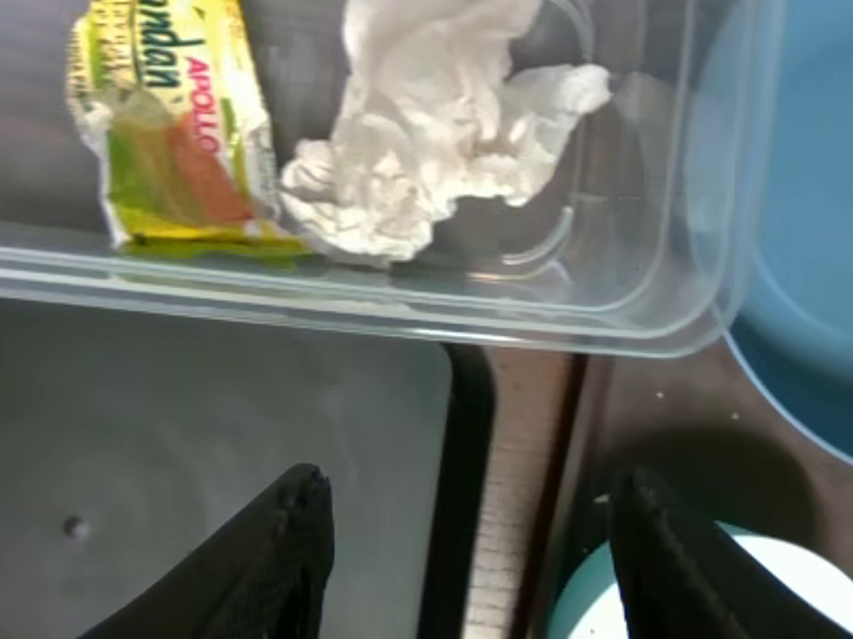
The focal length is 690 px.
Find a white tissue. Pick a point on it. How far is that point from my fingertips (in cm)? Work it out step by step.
Where the fingertips would meet: at (462, 502), depth ≈ 9.5 cm
White tissue: at (451, 132), depth ≈ 20.4 cm
Ahead = object depth - fingertip depth = 20.4 - 9.5 = 10.9 cm
Right of the fingertips ≈ -0.4 cm
Down from the fingertips ≈ -7.1 cm
Straight-line distance = √(ahead² + right² + down²) = √(10.9² + (-0.4)² + (-7.1)²) = 13.0 cm
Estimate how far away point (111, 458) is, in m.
0.24
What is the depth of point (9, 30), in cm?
23.5
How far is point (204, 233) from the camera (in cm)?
20.7
